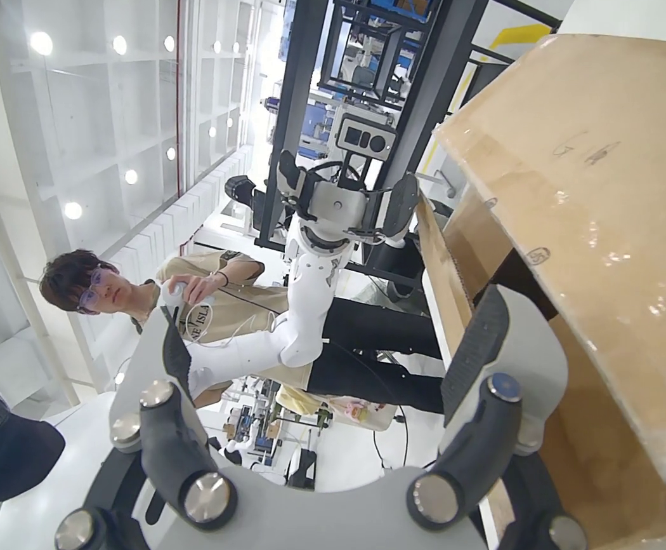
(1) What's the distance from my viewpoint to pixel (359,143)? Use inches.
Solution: The depth is 13.6 in.
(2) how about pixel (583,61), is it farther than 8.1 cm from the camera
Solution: Yes
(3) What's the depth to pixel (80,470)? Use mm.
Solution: That's 370 mm.
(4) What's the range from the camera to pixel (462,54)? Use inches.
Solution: Close to 24.2 in.
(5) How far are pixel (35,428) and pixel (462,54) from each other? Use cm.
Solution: That's roughly 98.8 cm.
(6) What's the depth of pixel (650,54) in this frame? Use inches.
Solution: The depth is 5.7 in.
